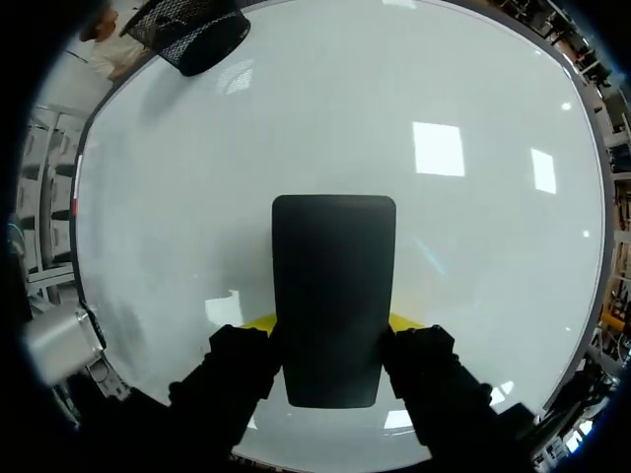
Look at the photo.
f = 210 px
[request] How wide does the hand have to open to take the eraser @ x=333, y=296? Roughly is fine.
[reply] approx. 5 cm
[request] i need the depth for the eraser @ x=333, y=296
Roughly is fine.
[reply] approx. 8 cm
